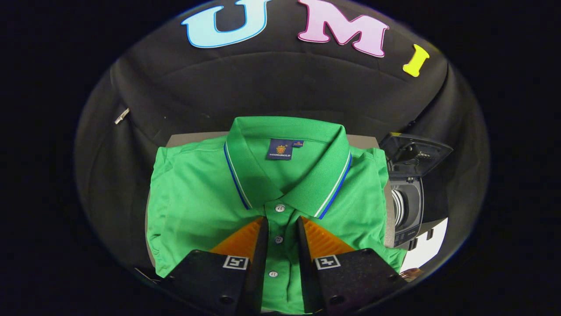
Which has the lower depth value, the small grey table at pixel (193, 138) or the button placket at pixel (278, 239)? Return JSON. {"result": "button placket"}
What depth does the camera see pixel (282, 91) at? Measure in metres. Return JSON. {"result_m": 0.566}
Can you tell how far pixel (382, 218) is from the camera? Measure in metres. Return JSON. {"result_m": 0.133}
